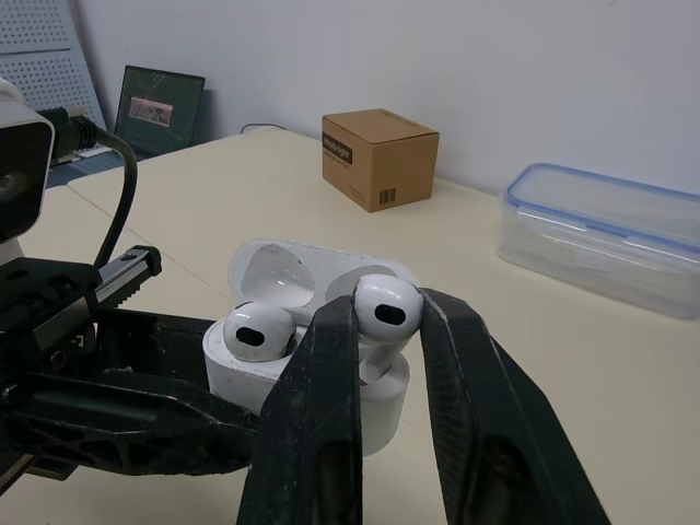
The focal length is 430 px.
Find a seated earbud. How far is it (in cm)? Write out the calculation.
Pixel: (259, 327)
Edges: (222, 332), (294, 332)
Span in the image = 294 − 222 = 72 px
True span ≈ 1.7 cm
Depth = focal length × true span ÷ span in the image = 430 × 1.7 ÷ 72 = 10.2 cm
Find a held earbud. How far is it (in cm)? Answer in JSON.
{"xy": [388, 306], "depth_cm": 9.2}
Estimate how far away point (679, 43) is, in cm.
41.3
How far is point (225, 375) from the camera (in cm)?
10.1
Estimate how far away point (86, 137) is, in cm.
13.6
